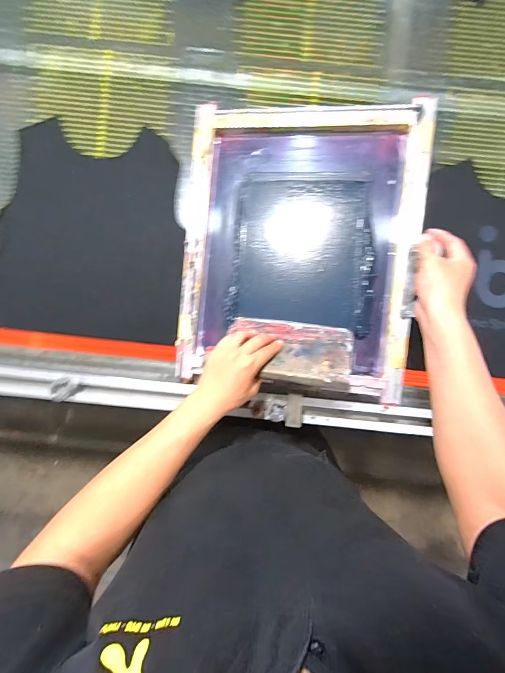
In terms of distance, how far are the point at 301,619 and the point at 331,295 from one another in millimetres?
461

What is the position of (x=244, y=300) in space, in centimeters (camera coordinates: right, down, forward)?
(-1.4, -6.8, 59.2)

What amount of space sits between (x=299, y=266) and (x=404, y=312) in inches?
7.81

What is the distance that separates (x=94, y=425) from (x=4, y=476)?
46.7cm

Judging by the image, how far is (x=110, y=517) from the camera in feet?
1.06

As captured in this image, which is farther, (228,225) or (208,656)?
(228,225)

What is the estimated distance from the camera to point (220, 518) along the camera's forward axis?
319 millimetres

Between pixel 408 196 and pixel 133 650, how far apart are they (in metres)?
0.62

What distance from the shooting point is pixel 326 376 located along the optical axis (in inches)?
18.85

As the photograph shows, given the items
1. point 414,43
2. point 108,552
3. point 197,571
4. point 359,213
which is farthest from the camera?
point 414,43

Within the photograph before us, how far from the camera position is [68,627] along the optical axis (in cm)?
23.2

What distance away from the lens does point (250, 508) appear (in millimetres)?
331

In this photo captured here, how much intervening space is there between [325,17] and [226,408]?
2.416 feet

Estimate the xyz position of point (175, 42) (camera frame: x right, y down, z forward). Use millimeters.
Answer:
(-148, -561, 597)

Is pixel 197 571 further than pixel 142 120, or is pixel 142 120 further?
pixel 142 120

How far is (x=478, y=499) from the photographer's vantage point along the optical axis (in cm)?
33.8

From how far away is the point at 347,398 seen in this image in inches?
22.37

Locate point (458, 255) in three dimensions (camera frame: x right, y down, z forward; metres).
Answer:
(0.283, -0.111, 0.430)

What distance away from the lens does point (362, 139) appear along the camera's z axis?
0.53 meters

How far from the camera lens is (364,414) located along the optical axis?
0.60 metres

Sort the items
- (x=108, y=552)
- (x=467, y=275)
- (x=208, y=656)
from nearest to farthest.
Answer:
(x=208, y=656)
(x=108, y=552)
(x=467, y=275)

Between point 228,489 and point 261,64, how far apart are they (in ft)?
2.42

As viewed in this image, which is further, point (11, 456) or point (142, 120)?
point (11, 456)
